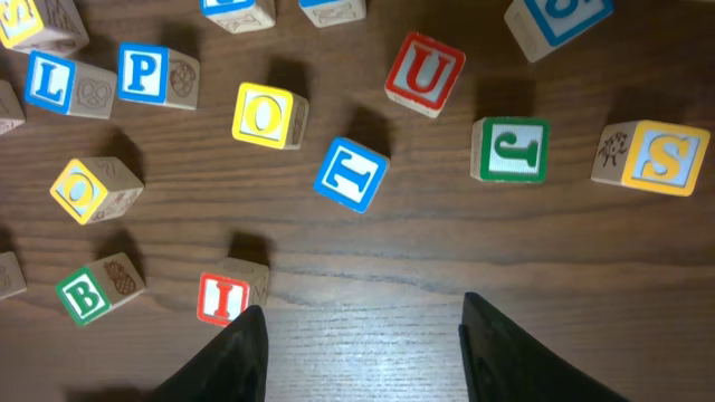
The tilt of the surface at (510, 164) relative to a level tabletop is 2 deg.
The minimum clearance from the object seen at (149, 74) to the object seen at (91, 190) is 4 cm.
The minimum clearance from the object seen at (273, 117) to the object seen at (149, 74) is 4 cm.
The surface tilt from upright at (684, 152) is 89 deg.
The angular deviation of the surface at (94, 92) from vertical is 2 deg.
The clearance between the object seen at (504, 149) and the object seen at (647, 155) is 3 cm.
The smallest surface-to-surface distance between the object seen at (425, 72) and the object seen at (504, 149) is 2 cm.
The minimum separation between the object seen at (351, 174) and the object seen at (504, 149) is 4 cm.
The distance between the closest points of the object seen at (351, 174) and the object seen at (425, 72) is 3 cm.
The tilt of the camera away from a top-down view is 11 deg.
